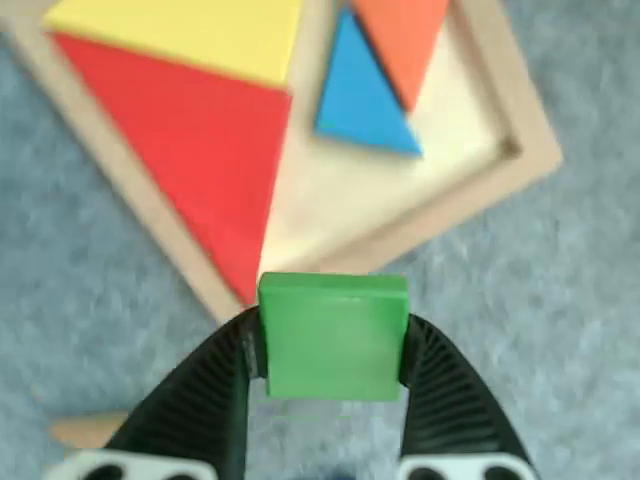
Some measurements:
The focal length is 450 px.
Which one is deeper in the image, the square wooden tray or the green square? The square wooden tray.
Does the green square measure less than 70 millimetres from side to side? Yes.
